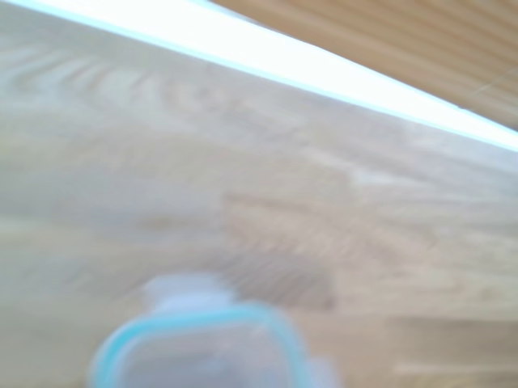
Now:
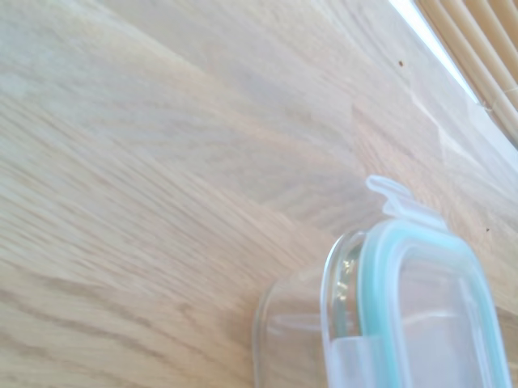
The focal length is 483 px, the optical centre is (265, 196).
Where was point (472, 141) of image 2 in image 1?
[413, 163]
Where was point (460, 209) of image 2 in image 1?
[384, 237]
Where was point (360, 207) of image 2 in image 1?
[228, 276]
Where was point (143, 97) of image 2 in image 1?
out of view
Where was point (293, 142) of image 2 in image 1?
[145, 248]
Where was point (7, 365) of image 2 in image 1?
out of view
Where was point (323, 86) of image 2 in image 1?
[185, 189]
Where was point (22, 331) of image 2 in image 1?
out of view
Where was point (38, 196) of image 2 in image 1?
out of view
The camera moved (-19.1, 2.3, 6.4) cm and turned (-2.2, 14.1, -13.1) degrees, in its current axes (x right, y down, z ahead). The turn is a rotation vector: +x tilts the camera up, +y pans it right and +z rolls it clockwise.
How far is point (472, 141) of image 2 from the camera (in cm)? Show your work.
In image 1: (413, 163)
Lens distortion: small
Without the rotation = (413, 163) rotated by (2.2, -14.1, 13.1) degrees = (296, 166)
Disparity in x = 296 - 472 = -176 px
Pixels from centre = 296 - 265 = 31 px
Depth = (focal length * move right - pixels from centre * move ahead) / disparity = (483 * (-19.1) - 31 * 6.4) / (-176) = (-9225.3 - 198.4) / (-176) = -9423.7 / (-176) = 53.5 cm
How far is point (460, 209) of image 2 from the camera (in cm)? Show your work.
In image 1: (384, 237)
Lens distortion: small
Without the rotation = (384, 237) rotated by (2.2, -14.1, 13.1) degrees = (254, 229)
Disparity in x = 254 - 460 = -206 px
Pixels from centre = 254 - 265 = -11 px
Depth = (focal length * move right - pixels from centre * move ahead) / disparity = (483 * (-19.1) - (-11) * 6.4) / (-206) = (-9225.3 - (-70.4)) / (-206) = -9154.9 / (-206) = 44.4 cm
